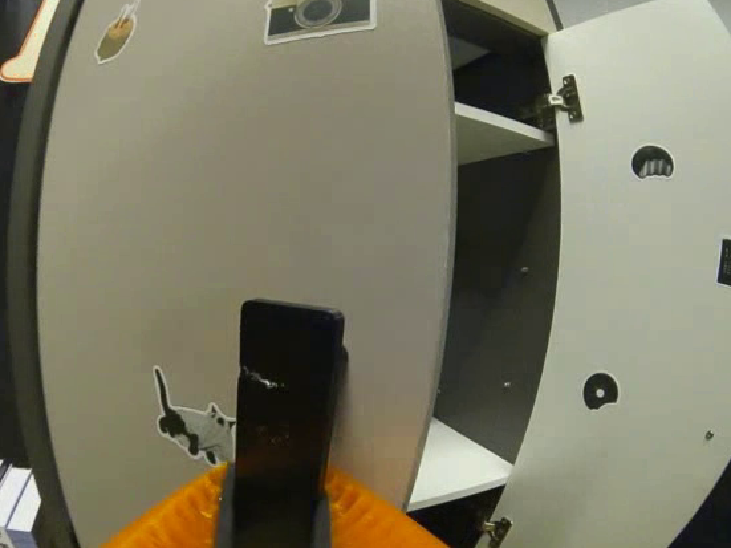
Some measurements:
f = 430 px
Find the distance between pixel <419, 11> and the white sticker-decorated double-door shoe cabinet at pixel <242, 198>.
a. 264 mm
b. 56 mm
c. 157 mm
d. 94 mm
d. 94 mm
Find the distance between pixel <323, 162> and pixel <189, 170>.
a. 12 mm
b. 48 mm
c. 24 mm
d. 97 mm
b. 48 mm
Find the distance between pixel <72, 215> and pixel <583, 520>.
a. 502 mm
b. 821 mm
a. 502 mm
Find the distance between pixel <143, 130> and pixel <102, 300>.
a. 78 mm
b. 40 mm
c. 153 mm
a. 78 mm
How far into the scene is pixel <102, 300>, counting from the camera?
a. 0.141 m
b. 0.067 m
a. 0.141 m
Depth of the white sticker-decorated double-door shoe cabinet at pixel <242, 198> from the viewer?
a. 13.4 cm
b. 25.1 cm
a. 13.4 cm
